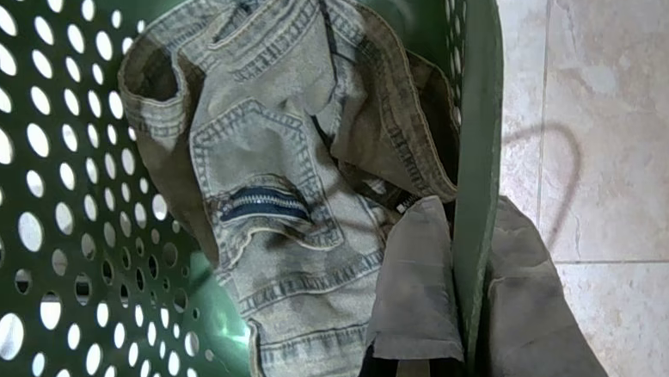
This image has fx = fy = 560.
Determine the distance from the point at (667, 261) to the point at (667, 358). Measure in m. 0.16
Quick check: how far is the point at (636, 338) from the point at (642, 291) in m? 0.08
how far away is the point at (622, 309) from the camera in this shot
Measure in m. 0.76
Looking at this photo, what's the depth of the point at (636, 338) in m? 0.76
Estimate the true distance between the point at (648, 14) and the point at (647, 137). Measure in m. 0.17
Give me the depth of the point at (647, 137). Measure in m. 0.73
